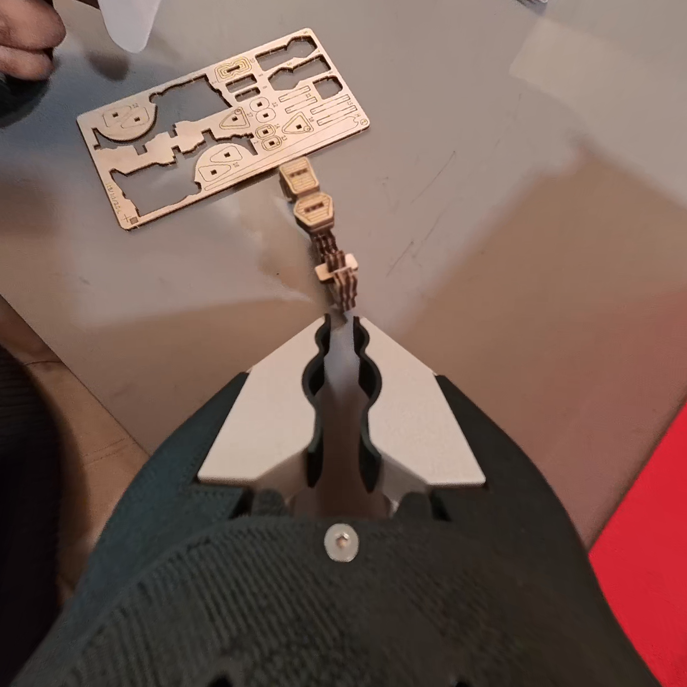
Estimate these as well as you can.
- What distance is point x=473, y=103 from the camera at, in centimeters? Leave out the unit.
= 19.3
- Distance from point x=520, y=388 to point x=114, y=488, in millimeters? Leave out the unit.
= 282
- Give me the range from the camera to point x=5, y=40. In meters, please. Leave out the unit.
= 0.142
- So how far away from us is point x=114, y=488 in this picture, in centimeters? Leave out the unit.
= 21.1
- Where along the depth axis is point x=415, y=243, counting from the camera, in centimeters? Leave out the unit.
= 17.3
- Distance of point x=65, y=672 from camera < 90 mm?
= yes
